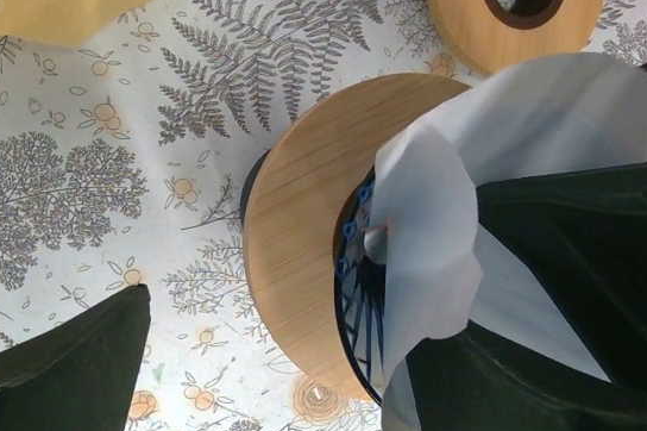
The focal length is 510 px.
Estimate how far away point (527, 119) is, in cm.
12.0
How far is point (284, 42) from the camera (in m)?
0.305
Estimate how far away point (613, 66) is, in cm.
11.4
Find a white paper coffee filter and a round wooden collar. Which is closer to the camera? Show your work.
White paper coffee filter: at (569, 112), depth: about 11.9 cm
Round wooden collar: at (320, 160), depth: about 17.1 cm
Compare the depths: 11.9 < 17.1
Closer to the camera: white paper coffee filter
